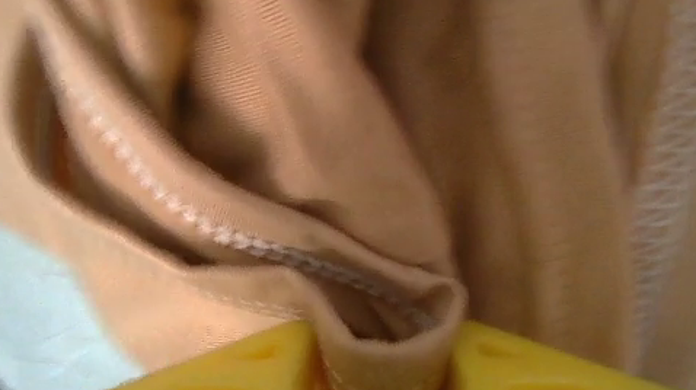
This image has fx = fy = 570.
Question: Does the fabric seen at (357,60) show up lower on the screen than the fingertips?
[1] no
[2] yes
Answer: [1]

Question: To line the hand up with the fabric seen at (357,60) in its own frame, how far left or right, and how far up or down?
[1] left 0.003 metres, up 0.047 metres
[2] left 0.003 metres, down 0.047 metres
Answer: [1]

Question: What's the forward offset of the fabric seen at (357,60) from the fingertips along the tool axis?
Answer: 0.006 metres

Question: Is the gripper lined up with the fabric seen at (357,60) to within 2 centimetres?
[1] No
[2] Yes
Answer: [1]

